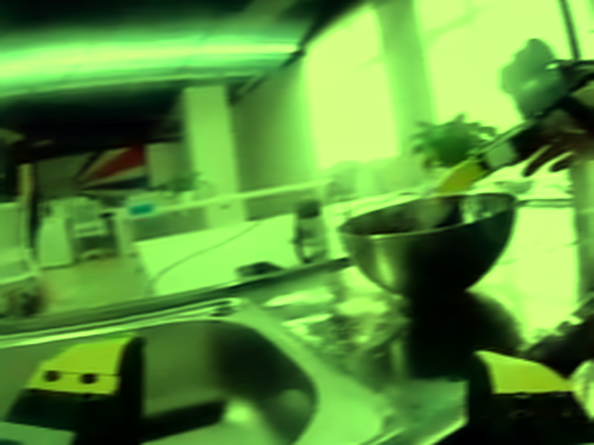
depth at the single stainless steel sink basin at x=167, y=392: 46.1 cm
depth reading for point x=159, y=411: 45.4 cm
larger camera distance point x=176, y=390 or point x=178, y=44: point x=178, y=44
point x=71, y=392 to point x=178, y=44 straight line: 461.5 cm
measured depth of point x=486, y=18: 268.5 cm
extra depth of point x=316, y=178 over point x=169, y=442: 465.3 cm
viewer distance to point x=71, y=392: 7.9 cm
